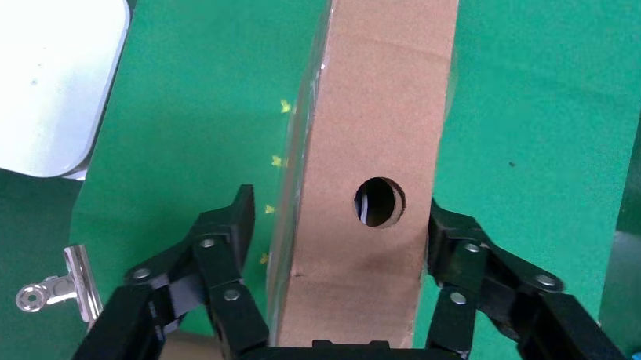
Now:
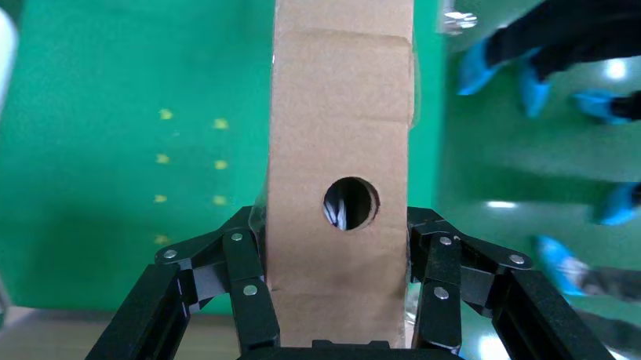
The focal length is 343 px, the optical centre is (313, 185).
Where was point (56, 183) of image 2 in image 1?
[158, 180]
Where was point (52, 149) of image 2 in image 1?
[157, 140]
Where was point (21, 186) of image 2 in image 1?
[123, 180]
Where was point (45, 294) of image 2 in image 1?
hidden
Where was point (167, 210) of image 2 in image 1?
[276, 224]
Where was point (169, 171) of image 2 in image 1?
[282, 176]
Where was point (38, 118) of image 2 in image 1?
[146, 104]
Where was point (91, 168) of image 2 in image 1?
[196, 165]
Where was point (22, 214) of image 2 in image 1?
[121, 213]
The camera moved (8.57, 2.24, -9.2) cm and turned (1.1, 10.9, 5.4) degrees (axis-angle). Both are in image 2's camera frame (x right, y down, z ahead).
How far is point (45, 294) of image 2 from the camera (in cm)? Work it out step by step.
In image 1: hidden, so can't triangulate
Estimated depth ≈ 39.8 cm
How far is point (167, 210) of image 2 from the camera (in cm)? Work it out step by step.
In image 1: (276, 224)
Lens distortion: small
Corrected for the turn = (276, 224) rotated by (-1.1, -10.9, -5.4) degrees = (212, 239)
Disparity in x = 212 − 167 = 45 px
Pixels from centre = 212 − 313 = -101 px
Depth = (focal length × move right − pixels from centre × move ahead) / disparity = (343 × 8.57 − (-101) × (-9.2)) / 45 = (2939.51 − 929.2) / 45 = 2010.31 / 45 = 44.7 cm
